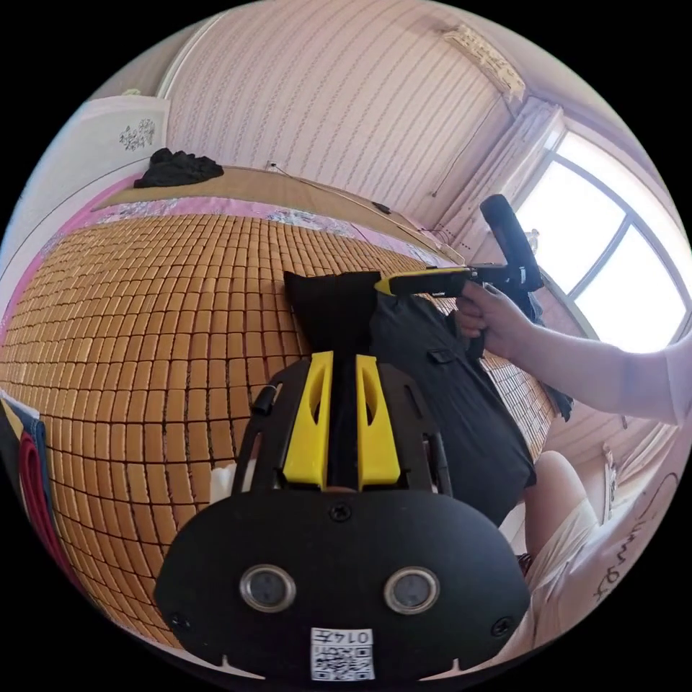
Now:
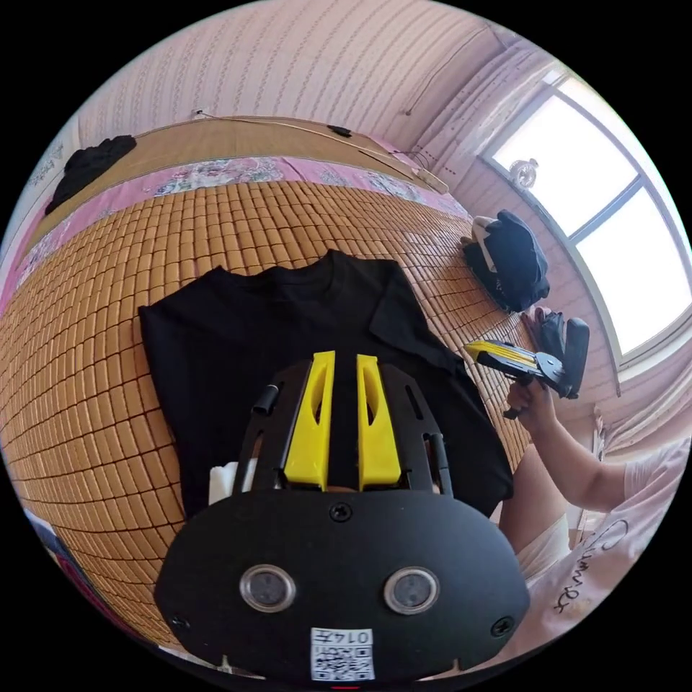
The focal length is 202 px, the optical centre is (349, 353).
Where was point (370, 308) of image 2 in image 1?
[420, 322]
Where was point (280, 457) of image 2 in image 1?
on the gripper
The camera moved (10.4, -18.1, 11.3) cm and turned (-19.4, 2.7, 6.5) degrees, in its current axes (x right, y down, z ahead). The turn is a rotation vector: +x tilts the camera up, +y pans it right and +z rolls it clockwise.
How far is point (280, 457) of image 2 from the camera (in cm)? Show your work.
In image 1: it moves with the camera, so can't triangulate
Depth ≈ 6.3 cm
